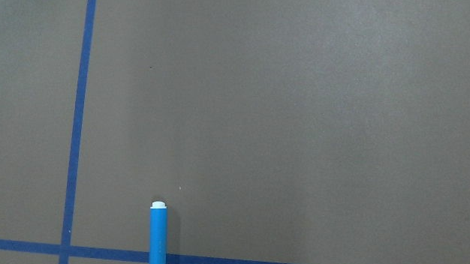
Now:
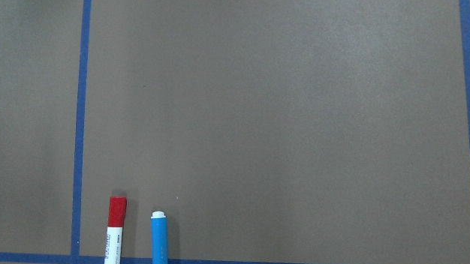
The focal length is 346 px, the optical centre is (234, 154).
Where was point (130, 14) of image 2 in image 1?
[86, 3]
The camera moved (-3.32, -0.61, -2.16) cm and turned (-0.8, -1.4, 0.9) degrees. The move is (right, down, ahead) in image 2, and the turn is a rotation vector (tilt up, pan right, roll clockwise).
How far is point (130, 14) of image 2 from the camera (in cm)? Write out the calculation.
Same point in image 1: (86, 3)
Lens distortion: small
Without the rotation = (86, 3) rotated by (0.8, 1.4, -0.9) degrees = (93, 1)
Parallax in x = 93 - 130 = -37 px
Pixels from centre = 93 - 234 = -141 px
Depth = (focal length · move right - pixels from centre · move ahead) / parallax = (346 · (-3.32) - (-141) · (-2.16)) / (-37) = (-1148.72 - 304.56) / (-37) = -1453.28 / (-37) = 39.3 cm
